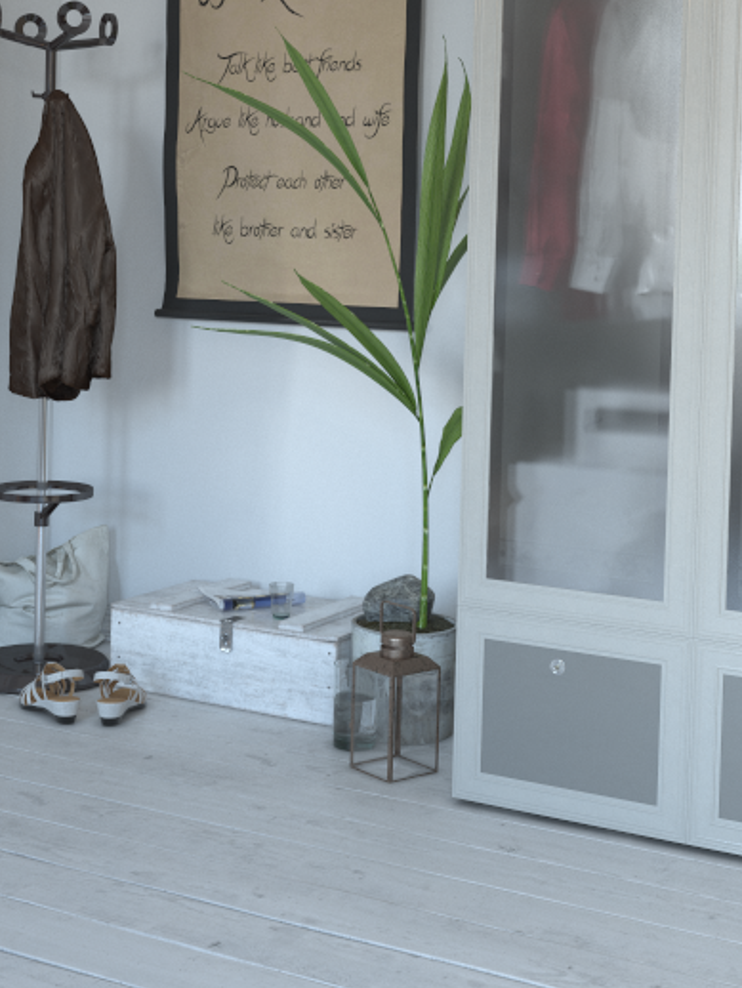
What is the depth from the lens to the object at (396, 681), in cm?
353.9
